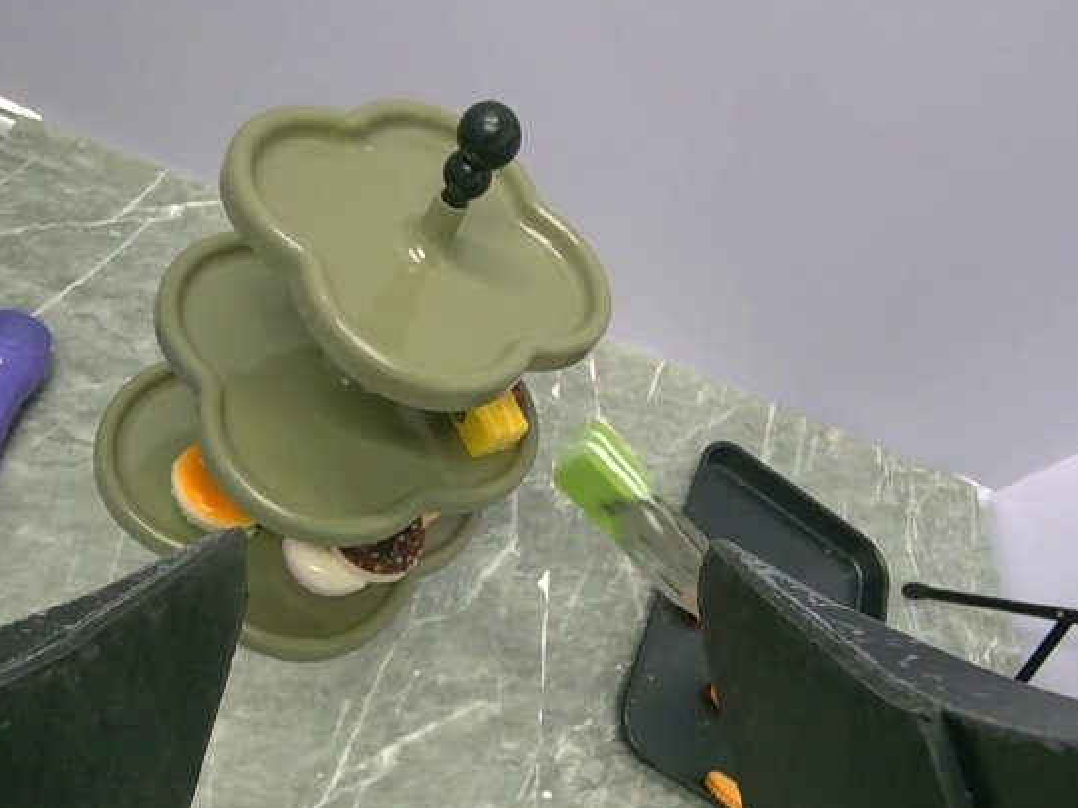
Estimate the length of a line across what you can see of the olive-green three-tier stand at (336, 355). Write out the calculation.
Actual size ≈ 24.4 cm
Opposite edges: (172, 266), (533, 462)
Size in pixels = √((533 − 172)² + (462 − 266)²) = 411 px
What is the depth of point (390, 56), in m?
0.584
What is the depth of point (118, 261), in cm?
60.5
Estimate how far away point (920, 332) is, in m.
0.776
